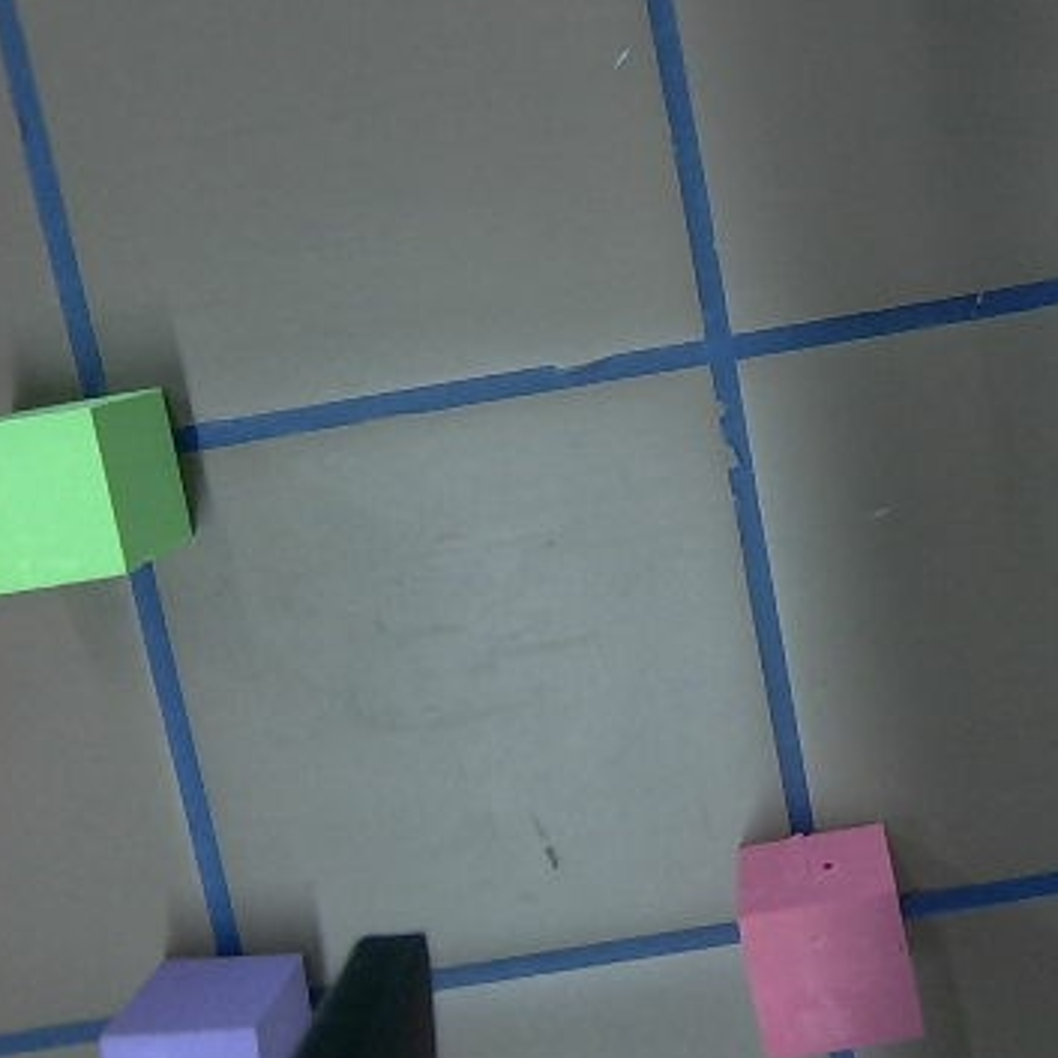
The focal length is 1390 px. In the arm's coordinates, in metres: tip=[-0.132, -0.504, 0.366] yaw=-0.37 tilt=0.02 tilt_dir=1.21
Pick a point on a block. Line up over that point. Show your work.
Block: pixel (55, 496)
Spot straight below the gripper: (780, 522)
Error right in the picture ≈ -0.244 m
Error up in the picture ≈ 0.022 m
Picture right, in the arm's axes = (cos(yaw), sin(yaw)) = (cos(-0.37), sin(-0.37)) = (0.932, -0.362)
Picture up, in the arm's axes = (-sin(yaw), cos(yaw)) = (0.362, 0.932)
Move = error right × picture right + error up × picture up = -0.244 × (0.932, -0.362) + 0.022 × (0.362, 0.932) = (-0.219, 0.109) m
Goal = tip + move = (-0.132, -0.504) + (-0.219, 0.109) = (-0.351, -0.395) m
Distance to move = √((-0.219)² + 0.109²) = 0.245 m
Lined up before the move (within 0.02 m)? 0.245 ≥ 0.02, so no
